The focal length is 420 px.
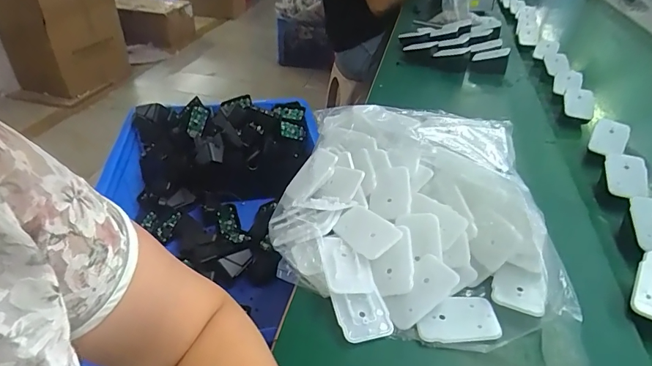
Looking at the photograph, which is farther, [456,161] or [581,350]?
[456,161]

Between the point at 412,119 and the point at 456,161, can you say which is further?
the point at 412,119

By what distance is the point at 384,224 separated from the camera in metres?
0.40

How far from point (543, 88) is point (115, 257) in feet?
2.42

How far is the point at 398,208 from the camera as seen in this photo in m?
0.43

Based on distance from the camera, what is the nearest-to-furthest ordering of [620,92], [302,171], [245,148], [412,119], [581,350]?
[581,350]
[302,171]
[412,119]
[245,148]
[620,92]

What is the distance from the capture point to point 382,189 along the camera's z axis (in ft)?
1.47

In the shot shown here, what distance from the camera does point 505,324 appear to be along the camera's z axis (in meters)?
0.35

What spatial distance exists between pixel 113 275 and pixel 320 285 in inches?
7.72

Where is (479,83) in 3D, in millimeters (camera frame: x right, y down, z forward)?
(283, -183, 767)

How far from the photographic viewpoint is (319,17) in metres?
1.90

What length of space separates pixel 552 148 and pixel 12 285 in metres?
0.61

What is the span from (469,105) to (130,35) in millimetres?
2109

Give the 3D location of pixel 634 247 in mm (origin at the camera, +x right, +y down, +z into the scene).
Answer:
(317, 67, 427)

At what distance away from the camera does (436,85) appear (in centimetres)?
79.6

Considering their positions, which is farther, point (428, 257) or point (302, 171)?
point (302, 171)

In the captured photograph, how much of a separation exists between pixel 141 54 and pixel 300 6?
94.6 centimetres

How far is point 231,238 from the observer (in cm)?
73.7

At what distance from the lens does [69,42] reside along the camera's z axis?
1.67m

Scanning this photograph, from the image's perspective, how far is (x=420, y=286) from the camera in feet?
1.20

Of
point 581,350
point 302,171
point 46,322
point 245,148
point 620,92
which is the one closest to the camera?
point 46,322

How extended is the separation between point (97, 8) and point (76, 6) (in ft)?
0.24

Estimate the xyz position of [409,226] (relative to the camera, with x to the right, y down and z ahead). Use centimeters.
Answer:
(8.1, 4.2, 40.4)
